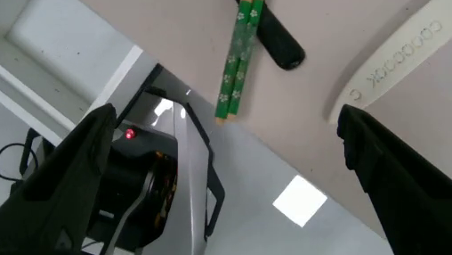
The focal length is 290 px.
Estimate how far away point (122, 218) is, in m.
0.75
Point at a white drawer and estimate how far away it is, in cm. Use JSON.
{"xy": [23, 38], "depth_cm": 62.4}
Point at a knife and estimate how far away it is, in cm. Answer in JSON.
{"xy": [438, 21], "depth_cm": 17.5}
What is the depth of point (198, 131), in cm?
76.8
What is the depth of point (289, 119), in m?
0.20
